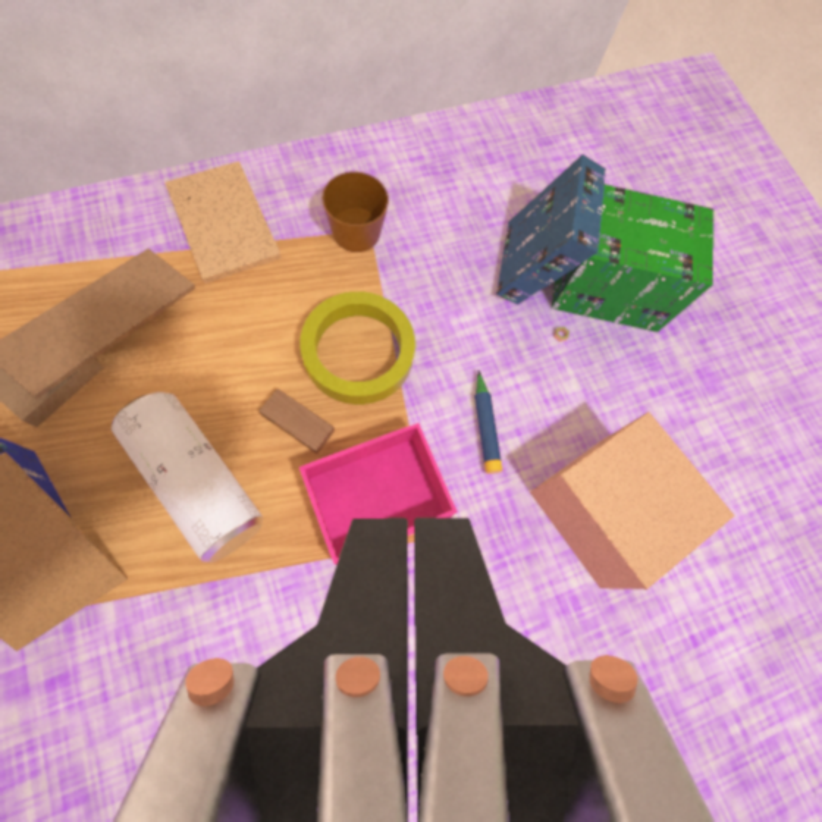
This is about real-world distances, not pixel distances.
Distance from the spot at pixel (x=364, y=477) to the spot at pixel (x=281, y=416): 9cm
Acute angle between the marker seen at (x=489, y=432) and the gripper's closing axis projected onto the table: 85 degrees
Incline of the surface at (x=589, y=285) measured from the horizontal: 90 degrees
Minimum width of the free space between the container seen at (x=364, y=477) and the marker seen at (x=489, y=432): 4cm
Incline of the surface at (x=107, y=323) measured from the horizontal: 11 degrees
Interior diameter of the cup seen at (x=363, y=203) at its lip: 6cm
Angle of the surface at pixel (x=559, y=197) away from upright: 21 degrees
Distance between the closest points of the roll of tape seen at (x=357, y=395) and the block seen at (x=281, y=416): 2cm
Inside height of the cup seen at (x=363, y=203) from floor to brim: 4cm
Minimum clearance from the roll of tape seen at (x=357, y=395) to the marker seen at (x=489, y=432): 6cm
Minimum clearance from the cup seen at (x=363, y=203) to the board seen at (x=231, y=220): 5cm
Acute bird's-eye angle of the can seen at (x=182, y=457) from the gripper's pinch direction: 51 degrees
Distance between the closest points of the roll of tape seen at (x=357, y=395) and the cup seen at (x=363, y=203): 5cm
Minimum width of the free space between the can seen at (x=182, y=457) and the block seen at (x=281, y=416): 5cm
